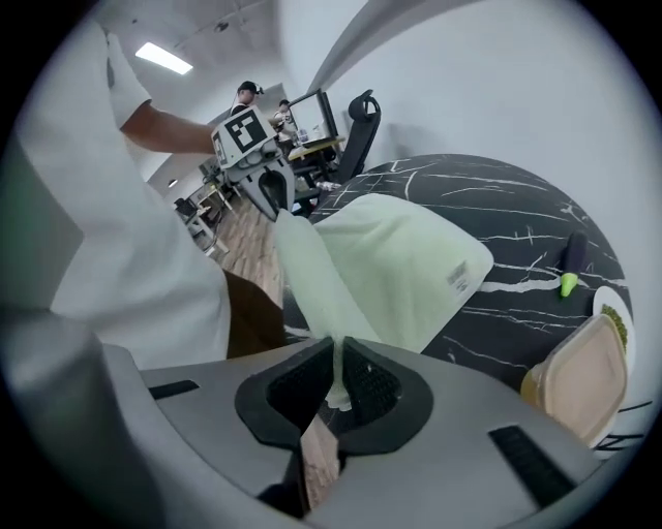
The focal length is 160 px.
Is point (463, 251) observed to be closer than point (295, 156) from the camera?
Yes

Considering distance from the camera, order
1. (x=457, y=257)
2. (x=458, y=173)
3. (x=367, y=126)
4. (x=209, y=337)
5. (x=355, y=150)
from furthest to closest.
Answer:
(x=355, y=150), (x=367, y=126), (x=458, y=173), (x=457, y=257), (x=209, y=337)

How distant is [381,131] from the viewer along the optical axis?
3.310 feet

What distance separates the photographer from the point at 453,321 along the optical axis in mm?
150

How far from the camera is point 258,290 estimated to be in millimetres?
368

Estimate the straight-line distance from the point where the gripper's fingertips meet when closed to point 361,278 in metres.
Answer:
0.13

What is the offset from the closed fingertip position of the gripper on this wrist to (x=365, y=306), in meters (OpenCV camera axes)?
(0.044, 0.003, 0.088)

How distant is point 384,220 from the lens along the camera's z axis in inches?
11.06

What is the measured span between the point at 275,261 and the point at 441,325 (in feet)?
5.14

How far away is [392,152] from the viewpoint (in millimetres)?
1034

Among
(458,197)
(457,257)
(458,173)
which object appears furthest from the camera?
(458,173)

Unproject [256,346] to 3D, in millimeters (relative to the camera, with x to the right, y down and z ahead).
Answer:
(-148, 153, 247)

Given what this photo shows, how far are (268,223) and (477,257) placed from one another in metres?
2.43

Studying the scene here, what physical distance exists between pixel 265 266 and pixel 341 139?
4.934 feet

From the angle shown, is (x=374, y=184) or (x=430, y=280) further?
(x=374, y=184)

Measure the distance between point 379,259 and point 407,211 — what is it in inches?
5.06

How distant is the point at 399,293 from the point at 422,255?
0.07 m

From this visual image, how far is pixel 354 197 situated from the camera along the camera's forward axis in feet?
1.29

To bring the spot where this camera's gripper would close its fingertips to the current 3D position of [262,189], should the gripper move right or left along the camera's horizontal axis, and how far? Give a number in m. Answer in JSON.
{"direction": "left", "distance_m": 0.127}

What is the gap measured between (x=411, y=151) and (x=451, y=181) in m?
0.80

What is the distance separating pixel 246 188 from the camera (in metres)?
0.23

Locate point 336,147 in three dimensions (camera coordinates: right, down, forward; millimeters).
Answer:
(-9, -1934, 2252)

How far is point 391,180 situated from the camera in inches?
15.75

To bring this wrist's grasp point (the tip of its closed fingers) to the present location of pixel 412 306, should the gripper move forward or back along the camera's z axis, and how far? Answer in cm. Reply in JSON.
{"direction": "forward", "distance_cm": 7.0}

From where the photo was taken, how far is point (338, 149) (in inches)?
87.60

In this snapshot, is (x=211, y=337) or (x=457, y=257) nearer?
(x=211, y=337)

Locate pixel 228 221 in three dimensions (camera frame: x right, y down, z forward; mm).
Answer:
(-2516, -958, 3113)
